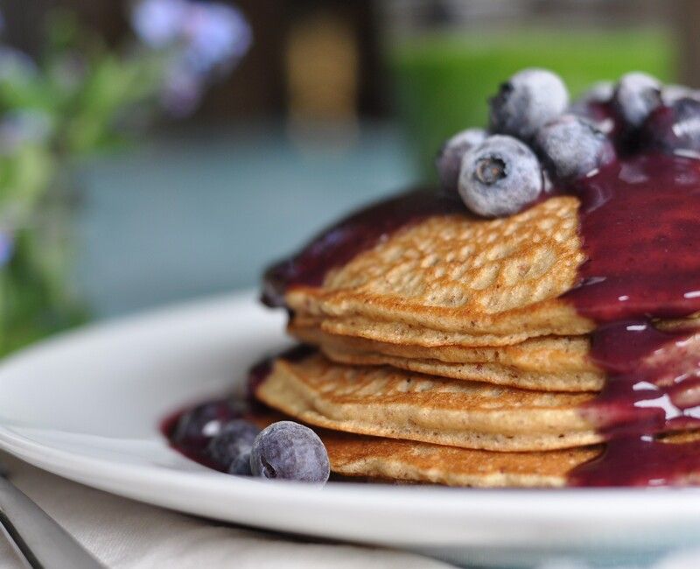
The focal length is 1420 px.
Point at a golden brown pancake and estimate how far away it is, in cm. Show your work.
Position in the image: (426, 406)
Opposite edges: (261, 385), (599, 435)
Size in the image = sqrt((599 - 261)^2 + (435 - 385)^2) = 342 px
Real size ≈ 5.8 cm
Distance from the camera = focal length * real size / size in the image = 1420 * 5.8 / 342 = 24.1 cm
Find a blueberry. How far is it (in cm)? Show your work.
Position in the image: (500, 177)
Opposite edges: (459, 193), (537, 161)
Size in the image = sqrt((537 - 459)^2 + (193 - 161)^2) = 84 px
Real size ≈ 1.5 cm
Distance from the camera = focal length * real size / size in the image = 1420 * 1.5 / 84 = 25.4 cm
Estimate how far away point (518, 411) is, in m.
0.229
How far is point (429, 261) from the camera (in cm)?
25.8
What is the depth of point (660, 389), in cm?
22.5
